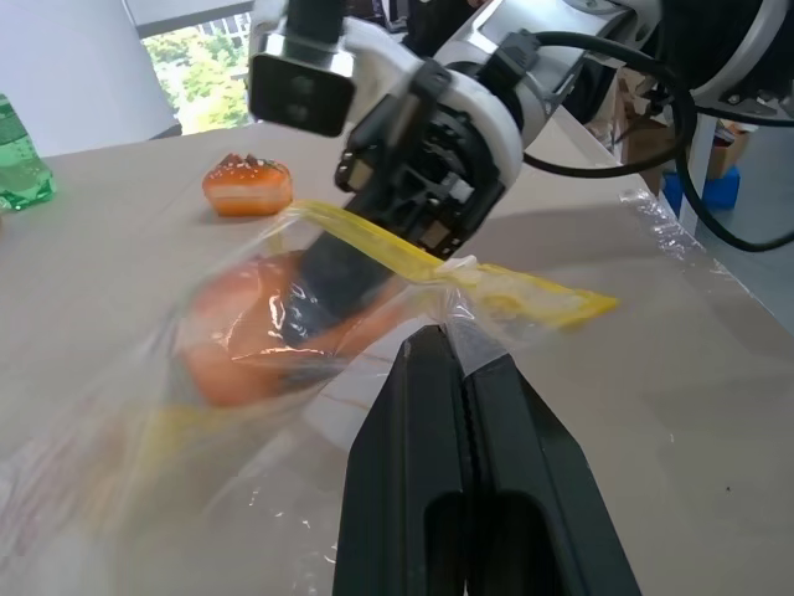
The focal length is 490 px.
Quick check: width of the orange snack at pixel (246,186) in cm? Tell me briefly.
roughly 4.7 centimeters
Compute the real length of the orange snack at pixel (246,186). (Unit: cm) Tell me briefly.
7.2 centimeters.
